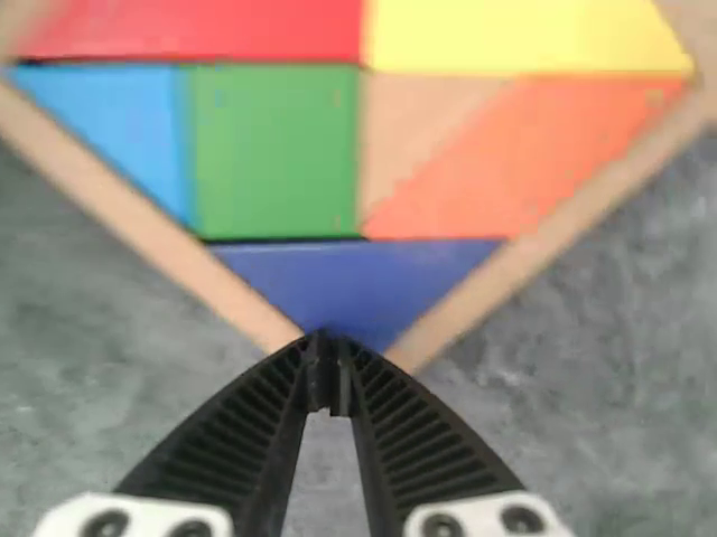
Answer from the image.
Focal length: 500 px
The distance from the camera to the dark blue triangle at (359, 280) comes out to 0.12 meters.
A string stretched from the red triangle at (189, 29) to the dark blue triangle at (359, 280) would measure 0.06 meters.
The range from the camera to the yellow triangle at (515, 34) is 0.10 meters.
The tan triangle at (410, 134) sits 0.11 meters from the camera.
